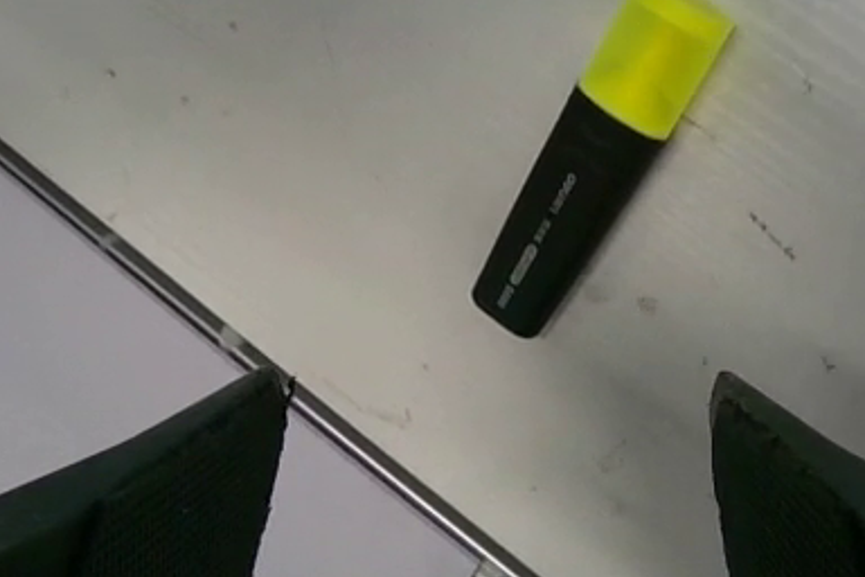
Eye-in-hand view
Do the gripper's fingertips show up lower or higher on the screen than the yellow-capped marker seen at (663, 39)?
lower

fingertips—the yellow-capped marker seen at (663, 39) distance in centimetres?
10.1

